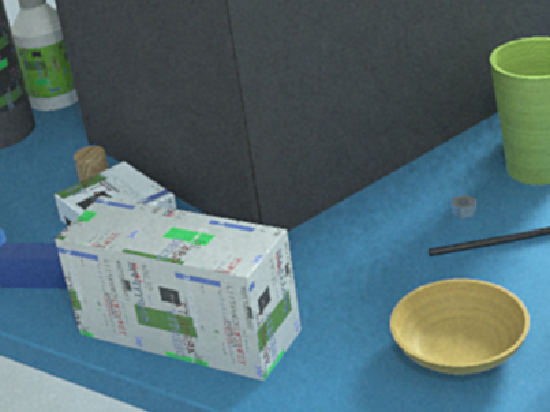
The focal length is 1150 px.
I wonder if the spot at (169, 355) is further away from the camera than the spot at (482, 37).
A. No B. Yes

A

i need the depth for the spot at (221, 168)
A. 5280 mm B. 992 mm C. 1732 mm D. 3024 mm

B

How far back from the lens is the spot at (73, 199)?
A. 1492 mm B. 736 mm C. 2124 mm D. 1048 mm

D

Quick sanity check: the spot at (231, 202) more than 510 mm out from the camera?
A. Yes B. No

A

